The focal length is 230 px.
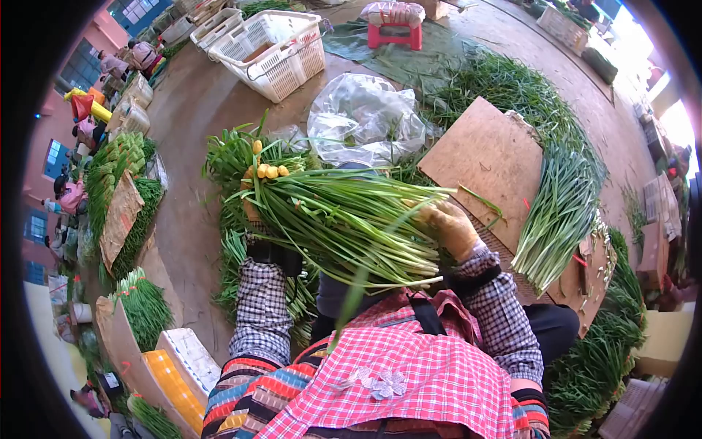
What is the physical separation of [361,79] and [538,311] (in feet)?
3.592

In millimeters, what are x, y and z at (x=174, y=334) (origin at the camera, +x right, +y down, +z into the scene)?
(-945, 533, 731)

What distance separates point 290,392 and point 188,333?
115.5cm

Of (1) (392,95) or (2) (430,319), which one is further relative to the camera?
(1) (392,95)

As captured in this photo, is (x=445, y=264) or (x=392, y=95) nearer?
(x=445, y=264)

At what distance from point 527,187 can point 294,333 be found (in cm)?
92.0

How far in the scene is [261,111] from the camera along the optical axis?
110.0 cm

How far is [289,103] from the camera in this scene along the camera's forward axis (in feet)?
3.497

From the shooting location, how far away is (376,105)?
3.196 ft

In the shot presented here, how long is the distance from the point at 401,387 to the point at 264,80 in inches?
48.02

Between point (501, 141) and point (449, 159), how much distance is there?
7.52 inches

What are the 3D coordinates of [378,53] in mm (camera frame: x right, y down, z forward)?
(95, -1069, 1065)

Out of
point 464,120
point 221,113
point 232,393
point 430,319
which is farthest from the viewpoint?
point 221,113

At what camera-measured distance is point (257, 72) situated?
75.6 cm

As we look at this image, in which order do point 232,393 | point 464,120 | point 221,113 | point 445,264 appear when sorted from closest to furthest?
point 232,393, point 445,264, point 464,120, point 221,113

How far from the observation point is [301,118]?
1.032 meters

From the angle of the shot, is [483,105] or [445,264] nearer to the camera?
[445,264]

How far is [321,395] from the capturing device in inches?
6.86

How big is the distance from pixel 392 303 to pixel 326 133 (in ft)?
2.167

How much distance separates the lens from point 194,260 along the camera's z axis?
95.7 centimetres

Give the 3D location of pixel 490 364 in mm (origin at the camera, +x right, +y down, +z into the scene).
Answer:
(157, 167, 205)

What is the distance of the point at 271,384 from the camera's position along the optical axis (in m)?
0.175

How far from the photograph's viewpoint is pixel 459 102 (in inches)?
37.02
